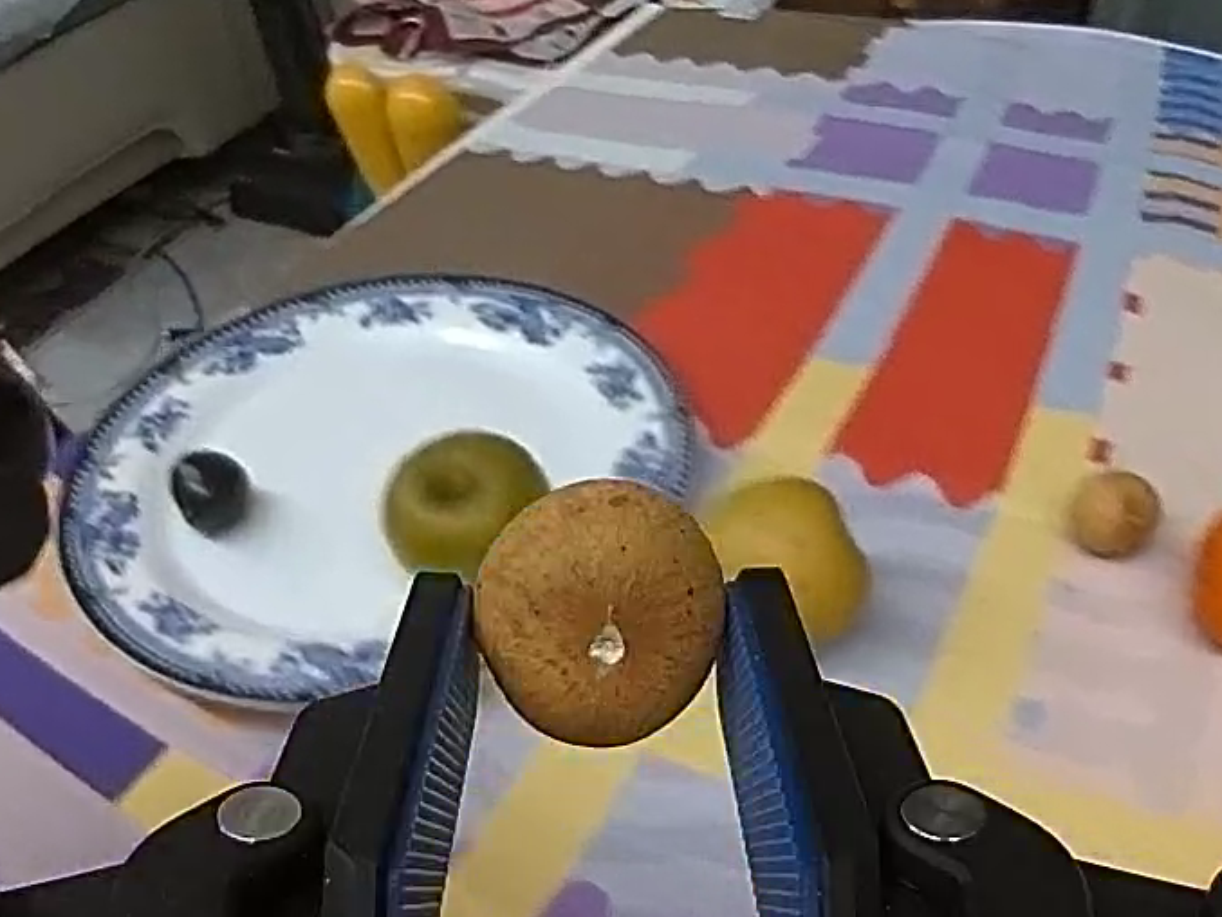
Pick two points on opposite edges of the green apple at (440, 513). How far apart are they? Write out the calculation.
True size ≈ 4.7 cm
Edge pixels: (397, 563), (507, 436)
Size in the image = √((507 − 397)² + (563 − 436)²) = 168 px
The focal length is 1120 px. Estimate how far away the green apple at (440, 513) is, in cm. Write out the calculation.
Distance from the camera = focal length × true size / size in the image = 1120 × 4.7 / 168 = 31.3 cm
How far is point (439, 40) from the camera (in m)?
1.388
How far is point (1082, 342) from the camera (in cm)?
39.7
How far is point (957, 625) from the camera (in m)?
0.294
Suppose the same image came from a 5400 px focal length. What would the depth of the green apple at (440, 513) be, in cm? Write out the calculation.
Distance from the camera = focal length × true size / size in the image = 5400 × 4.7 / 168 = 151.1 cm
